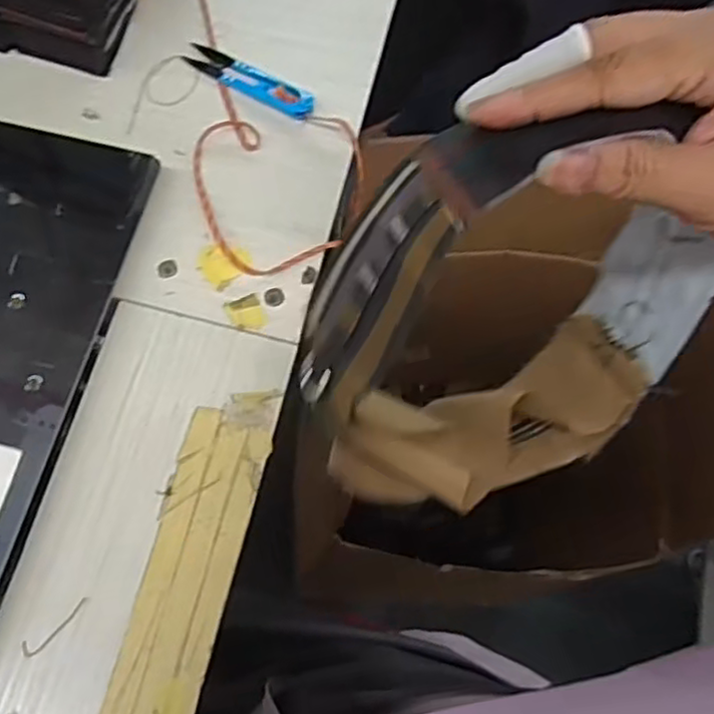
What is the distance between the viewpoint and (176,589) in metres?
0.333

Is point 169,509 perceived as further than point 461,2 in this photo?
No

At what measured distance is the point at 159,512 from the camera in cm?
34.8

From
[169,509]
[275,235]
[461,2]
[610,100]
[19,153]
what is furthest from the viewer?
[461,2]

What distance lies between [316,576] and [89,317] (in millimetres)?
855

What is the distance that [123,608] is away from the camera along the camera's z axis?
322mm

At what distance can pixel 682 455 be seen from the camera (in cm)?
82.2

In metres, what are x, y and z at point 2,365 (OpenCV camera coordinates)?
(-0.193, 0.005, 0.341)

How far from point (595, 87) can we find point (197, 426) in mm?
237

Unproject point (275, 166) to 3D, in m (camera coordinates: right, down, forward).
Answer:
(-0.059, -0.123, 0.467)

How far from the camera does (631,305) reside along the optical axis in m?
0.384

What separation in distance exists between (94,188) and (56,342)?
11.66 inches

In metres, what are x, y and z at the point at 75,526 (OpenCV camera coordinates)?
(-0.152, 0.091, 0.336)

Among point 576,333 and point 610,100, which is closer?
point 610,100

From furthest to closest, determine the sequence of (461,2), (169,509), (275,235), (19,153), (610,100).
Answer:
(461,2) > (19,153) > (275,235) > (169,509) > (610,100)

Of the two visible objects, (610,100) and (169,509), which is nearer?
(610,100)

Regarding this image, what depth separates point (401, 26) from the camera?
2.527 ft

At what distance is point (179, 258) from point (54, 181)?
0.861ft

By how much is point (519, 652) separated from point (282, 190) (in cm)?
80.6

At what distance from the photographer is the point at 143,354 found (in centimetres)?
38.9

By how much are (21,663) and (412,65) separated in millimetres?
703

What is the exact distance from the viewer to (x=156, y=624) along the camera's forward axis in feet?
1.059

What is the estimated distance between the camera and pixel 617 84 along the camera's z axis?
0.908ft
